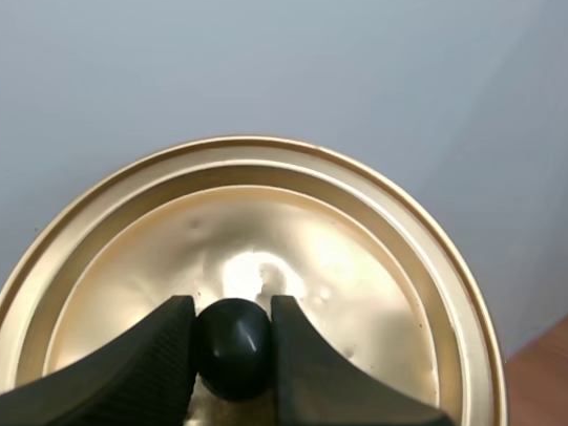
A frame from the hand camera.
In this photo, of the point at (298, 375) and the point at (438, 72), the one closer to the camera is the point at (298, 375).
The direct distance between the point at (433, 191) and the point at (111, 259) works out to 32 centimeters.
Looking through the camera, the point at (246, 201) is about 16 centimeters away.
Out of the point at (505, 107) and the point at (111, 259), the one further from the camera is the point at (505, 107).
The camera sees the point at (433, 191) at a depth of 40 centimeters.
Measured from the camera, the point at (520, 109) is 42 centimeters away.
